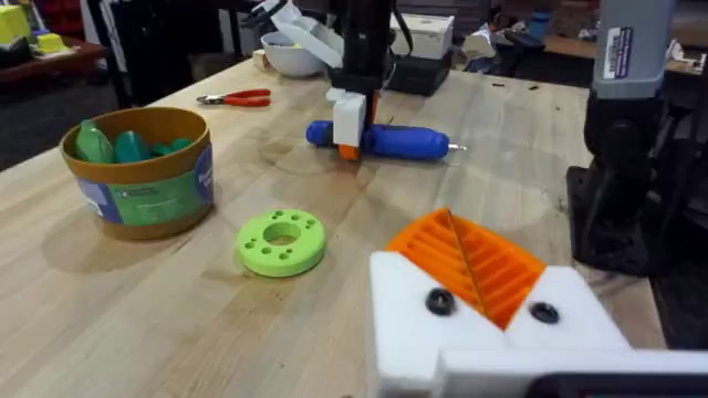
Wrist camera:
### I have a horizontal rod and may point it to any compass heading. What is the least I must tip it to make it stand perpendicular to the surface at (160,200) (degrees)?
5°

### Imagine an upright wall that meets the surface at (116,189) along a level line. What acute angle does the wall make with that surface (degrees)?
5°

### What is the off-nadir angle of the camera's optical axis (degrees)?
55°

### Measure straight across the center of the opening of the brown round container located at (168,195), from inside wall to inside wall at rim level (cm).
13 centimetres

